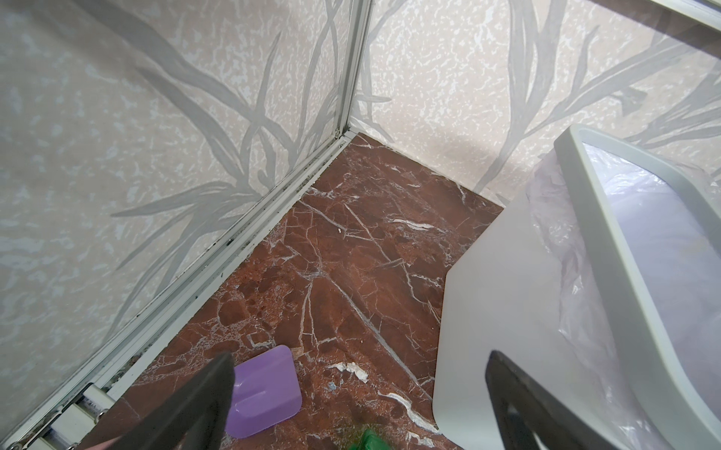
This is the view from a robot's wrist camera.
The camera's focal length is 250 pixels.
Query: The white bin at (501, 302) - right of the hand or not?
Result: Yep
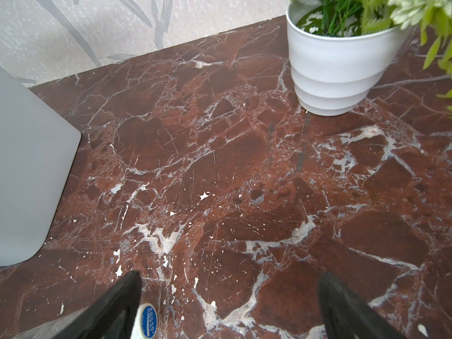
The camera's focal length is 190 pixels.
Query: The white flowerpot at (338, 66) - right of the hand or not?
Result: Yep
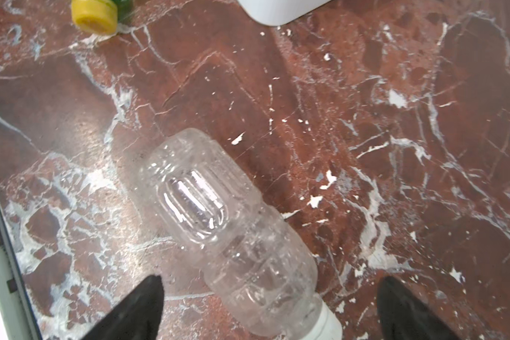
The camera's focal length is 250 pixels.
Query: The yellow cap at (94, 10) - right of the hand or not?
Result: Nope
